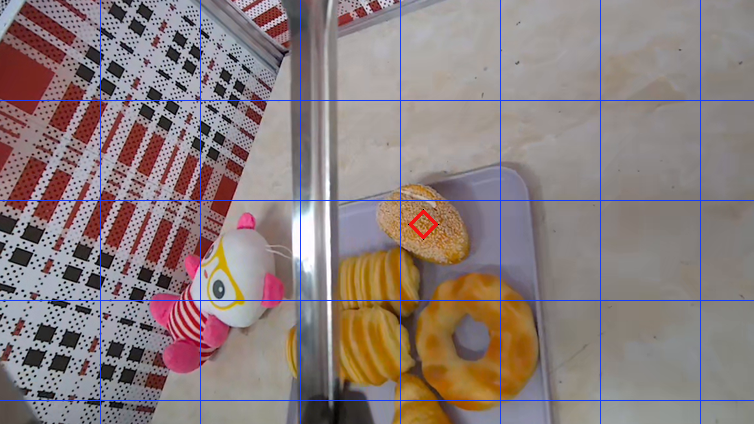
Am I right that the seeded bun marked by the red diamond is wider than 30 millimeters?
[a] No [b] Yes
[b] Yes
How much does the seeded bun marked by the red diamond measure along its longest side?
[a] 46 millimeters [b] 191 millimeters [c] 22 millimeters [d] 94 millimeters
[d] 94 millimeters
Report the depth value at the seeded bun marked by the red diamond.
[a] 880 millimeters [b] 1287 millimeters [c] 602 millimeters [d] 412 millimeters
[d] 412 millimeters
